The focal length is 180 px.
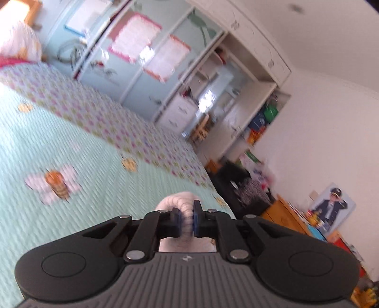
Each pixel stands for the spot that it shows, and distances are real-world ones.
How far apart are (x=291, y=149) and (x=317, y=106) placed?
73.4 centimetres

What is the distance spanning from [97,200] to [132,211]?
121 mm

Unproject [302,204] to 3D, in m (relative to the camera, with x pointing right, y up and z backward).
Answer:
(1.237, -0.474, -1.551)

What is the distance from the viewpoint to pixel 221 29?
76.66 inches

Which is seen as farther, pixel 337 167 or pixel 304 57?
pixel 304 57

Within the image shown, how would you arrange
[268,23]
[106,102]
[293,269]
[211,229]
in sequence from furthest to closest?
1. [268,23]
2. [106,102]
3. [211,229]
4. [293,269]

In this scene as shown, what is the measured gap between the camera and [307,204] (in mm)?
1508

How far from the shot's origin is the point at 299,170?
176.8cm

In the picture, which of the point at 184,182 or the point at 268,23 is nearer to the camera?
the point at 184,182

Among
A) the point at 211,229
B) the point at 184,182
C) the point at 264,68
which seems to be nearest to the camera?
the point at 211,229

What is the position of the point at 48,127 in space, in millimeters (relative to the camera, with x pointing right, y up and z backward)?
(-560, 132, -543)

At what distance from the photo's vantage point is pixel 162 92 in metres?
2.266

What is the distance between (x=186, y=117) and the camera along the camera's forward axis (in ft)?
8.187

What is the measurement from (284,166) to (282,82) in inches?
62.35

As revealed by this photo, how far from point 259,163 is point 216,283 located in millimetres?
2350

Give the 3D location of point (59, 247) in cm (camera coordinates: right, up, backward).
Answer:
(-5.4, -3.7, -5.3)

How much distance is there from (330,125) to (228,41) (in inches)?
75.20

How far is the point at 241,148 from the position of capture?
2763 millimetres

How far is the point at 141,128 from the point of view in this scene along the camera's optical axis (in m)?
1.261

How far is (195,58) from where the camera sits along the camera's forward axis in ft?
6.983

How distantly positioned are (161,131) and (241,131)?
156.7cm

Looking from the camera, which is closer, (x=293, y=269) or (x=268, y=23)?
(x=293, y=269)

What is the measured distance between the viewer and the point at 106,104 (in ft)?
3.912
